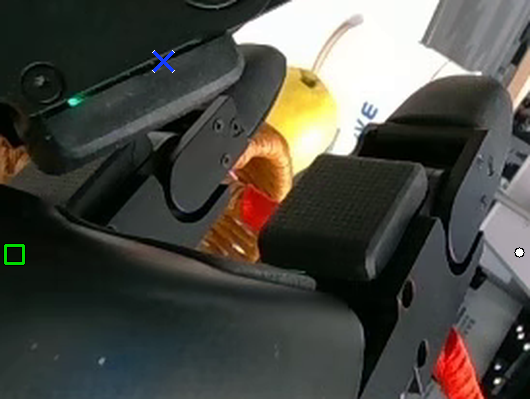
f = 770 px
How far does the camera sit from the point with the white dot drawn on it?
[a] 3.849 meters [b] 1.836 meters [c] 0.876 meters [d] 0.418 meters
b
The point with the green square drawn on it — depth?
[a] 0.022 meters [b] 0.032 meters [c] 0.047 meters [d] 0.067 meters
d
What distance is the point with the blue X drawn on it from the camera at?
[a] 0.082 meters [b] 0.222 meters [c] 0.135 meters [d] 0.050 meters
a
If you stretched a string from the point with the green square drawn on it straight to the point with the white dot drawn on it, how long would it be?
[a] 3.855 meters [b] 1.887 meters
b
